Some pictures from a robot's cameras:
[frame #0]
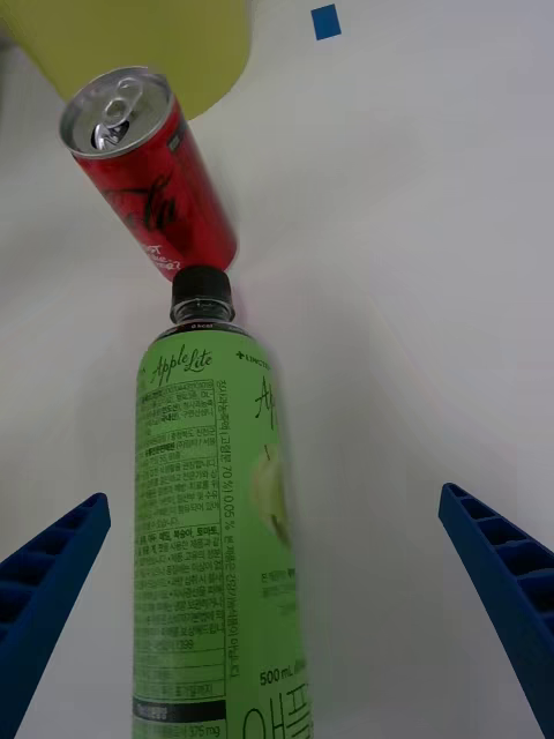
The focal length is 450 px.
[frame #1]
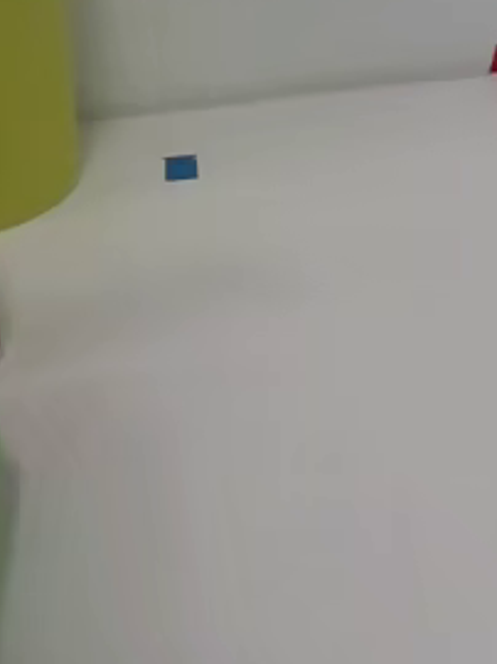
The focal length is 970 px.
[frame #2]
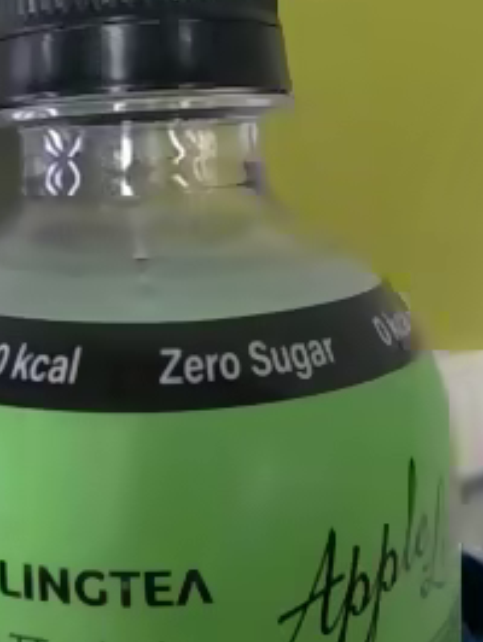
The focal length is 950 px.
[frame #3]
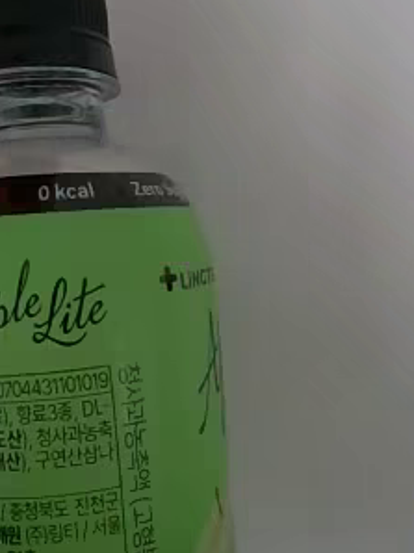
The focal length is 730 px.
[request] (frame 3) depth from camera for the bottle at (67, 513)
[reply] approximately 0.112 m
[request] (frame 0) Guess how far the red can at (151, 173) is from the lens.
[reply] approximately 0.195 m
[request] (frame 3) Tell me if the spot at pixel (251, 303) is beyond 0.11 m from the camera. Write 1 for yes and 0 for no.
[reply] 1
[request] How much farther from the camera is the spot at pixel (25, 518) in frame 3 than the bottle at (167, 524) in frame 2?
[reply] 0.033 m
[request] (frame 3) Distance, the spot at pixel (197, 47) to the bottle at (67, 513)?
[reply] approximately 0.111 m
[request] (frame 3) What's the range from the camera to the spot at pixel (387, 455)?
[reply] approximately 0.179 m
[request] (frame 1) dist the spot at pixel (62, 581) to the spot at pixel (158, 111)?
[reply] approximately 0.439 m
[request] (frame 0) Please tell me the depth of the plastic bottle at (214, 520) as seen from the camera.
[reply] approximately 0.161 m
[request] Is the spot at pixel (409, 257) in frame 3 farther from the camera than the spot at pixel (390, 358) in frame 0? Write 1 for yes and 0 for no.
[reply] 0
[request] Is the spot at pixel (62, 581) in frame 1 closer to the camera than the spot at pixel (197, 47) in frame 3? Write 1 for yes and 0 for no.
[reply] 0
